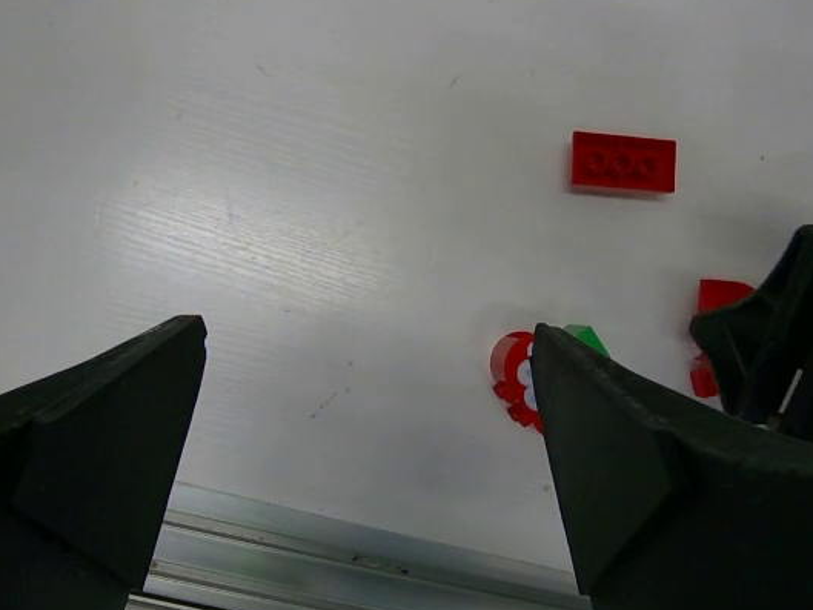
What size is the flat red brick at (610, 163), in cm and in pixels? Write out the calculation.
Physical span ≈ 6.4 cm
Edges: (570, 160), (676, 170)
Span in pixels = √((676 - 570)² + (170 - 160)²) = 106 px
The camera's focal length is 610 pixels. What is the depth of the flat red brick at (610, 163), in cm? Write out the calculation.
Depth = focal length · physical span / span in pixels = 610 · 6.4 / 106 = 36.8 cm
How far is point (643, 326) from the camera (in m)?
0.370
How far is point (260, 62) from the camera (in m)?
0.360
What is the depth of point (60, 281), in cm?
34.2
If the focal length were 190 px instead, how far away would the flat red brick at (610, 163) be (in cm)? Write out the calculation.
Depth = focal length · physical span / span in pixels = 190 · 6.4 / 106 = 11.5 cm
